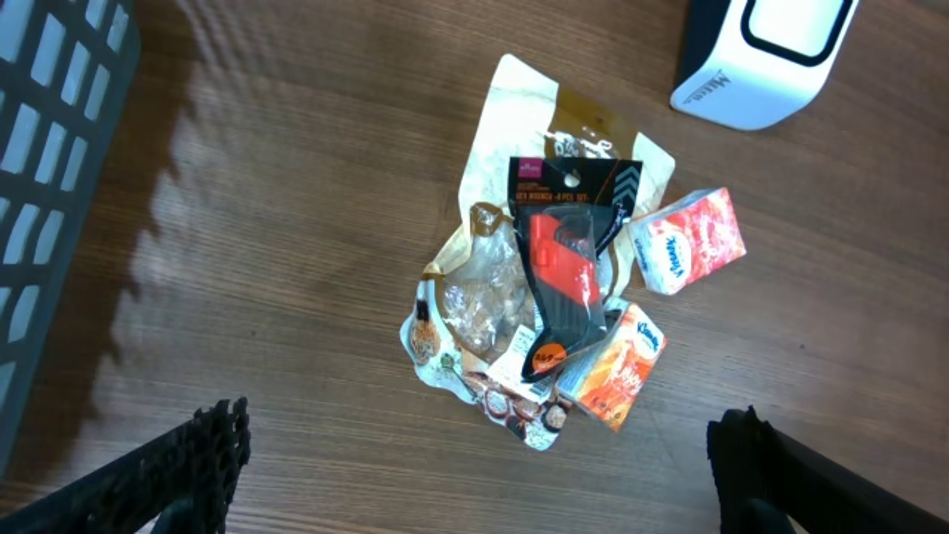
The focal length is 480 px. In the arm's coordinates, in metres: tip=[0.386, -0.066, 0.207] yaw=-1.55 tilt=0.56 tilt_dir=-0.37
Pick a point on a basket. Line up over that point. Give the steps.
Basket: pixel (43, 163)
Where the gripper would land: (394, 341)
Offset right in the picture ≈ -0.156 m
Offset up in the picture ≈ 0.084 m
Picture right, in the arm's axes = (cos(yaw), sin(yaw)) = (cos(-1.55), sin(-1.55)) = (0.021, -1.000)
Picture up, in the arm's axes = (-sin(yaw), cos(yaw)) = (1.000, 0.021)
Move = offset right × picture right + offset up × picture up = -0.156 × (0.021, -1.000) + 0.084 × (1.000, 0.021) = (0.081, 0.158) m
New position = tip + move = (0.386, -0.066) + (0.081, 0.158) = (0.467, 0.092) m
Distance to move = √(0.081² + 0.158²) = 0.178 m
Lined up to begin with (within 0.02 m)? 0.178 ≥ 0.02, so no
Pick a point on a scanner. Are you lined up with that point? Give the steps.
Scanner: pixel (764, 60)
Where the gripper would land: (394, 341)
Offset right in the picture ≈ 0.229 m
Offset up in the picture ≈ 0.182 m
Picture right, in the arm's axes = (cos(yaw), sin(yaw)) = (cos(-1.55), sin(-1.55)) = (0.021, -1.000)
Picture up, in the arm's axes = (-sin(yaw), cos(yaw)) = (1.000, 0.021)
Move = offset right × picture right + offset up × picture up = 0.229 × (0.021, -1.000) + 0.182 × (1.000, 0.021) = (0.187, -0.225) m
New position = tip + move = (0.386, -0.066) + (0.187, -0.225) = (0.573, -0.291) m
Distance to move = √(0.187² + (-0.225)²) = 0.293 m
Lined up (within 0.02 m)? 0.293 ≥ 0.02, so no
